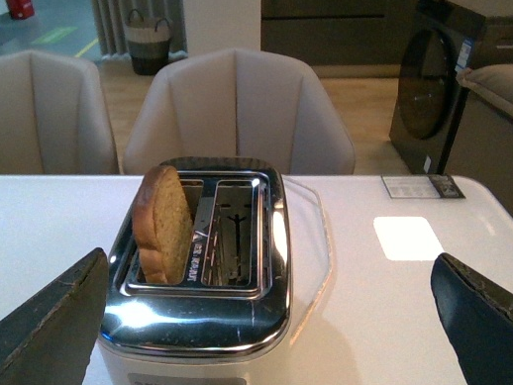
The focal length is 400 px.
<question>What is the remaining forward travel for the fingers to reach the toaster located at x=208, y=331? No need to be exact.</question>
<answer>4 inches.</answer>
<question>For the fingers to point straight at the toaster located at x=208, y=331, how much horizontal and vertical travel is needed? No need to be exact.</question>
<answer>Left 1 inch / down 6 inches.</answer>
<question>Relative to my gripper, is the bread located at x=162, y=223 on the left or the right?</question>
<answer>Left.</answer>
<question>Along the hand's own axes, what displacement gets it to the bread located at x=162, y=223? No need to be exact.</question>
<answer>Move 3 inches to the left, 5 inches down and 7 inches forward.</answer>
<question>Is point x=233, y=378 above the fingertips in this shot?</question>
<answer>No.</answer>
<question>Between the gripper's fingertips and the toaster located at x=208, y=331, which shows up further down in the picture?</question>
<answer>In the picture, the toaster located at x=208, y=331 appears further down.</answer>
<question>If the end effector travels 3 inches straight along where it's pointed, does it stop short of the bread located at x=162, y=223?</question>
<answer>Yes.</answer>
